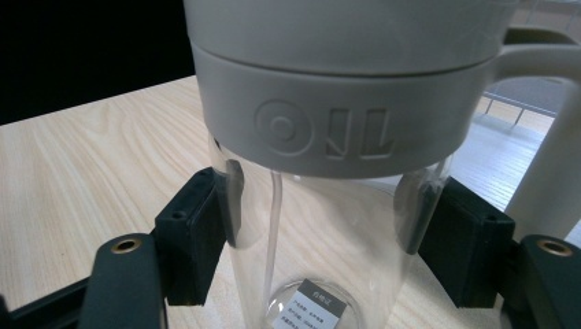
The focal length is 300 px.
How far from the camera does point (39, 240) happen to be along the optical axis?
7.22 inches

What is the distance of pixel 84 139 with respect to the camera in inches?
10.87

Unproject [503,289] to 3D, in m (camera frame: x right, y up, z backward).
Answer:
(0.048, -0.028, -0.066)

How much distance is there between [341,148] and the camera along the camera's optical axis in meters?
0.040

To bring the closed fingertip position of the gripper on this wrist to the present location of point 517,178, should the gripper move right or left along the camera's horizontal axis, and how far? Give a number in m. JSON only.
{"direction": "right", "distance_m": 0.159}

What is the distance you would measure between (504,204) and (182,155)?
24.4 centimetres

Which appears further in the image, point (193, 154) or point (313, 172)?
point (193, 154)

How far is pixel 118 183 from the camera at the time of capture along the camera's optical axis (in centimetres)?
22.6

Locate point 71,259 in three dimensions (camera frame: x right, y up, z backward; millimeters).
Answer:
(-127, -56, -172)

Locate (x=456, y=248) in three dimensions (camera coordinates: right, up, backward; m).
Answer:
(0.040, -0.020, -0.071)

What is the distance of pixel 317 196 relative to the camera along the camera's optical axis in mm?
52

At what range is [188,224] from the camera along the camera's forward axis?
63mm

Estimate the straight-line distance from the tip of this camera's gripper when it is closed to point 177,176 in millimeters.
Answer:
154

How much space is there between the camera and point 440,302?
0.150 metres

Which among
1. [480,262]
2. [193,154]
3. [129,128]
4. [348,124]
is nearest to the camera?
[348,124]

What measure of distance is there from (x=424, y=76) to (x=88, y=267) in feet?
0.650

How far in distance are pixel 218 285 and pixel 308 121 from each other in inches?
5.70

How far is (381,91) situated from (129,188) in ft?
0.748

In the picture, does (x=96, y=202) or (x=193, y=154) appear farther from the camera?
(x=193, y=154)

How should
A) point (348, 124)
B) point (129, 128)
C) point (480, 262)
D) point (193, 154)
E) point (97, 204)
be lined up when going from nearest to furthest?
1. point (348, 124)
2. point (480, 262)
3. point (97, 204)
4. point (193, 154)
5. point (129, 128)

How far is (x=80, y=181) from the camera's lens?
228 mm

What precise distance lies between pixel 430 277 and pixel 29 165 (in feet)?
1.019

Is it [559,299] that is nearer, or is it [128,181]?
[559,299]

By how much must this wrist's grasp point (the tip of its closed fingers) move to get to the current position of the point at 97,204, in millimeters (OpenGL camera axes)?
(-143, -22, -95)

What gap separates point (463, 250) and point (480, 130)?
24.8 centimetres

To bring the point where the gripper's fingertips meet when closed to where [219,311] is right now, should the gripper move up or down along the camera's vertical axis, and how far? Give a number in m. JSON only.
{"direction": "down", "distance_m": 0.067}

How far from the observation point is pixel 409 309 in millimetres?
147
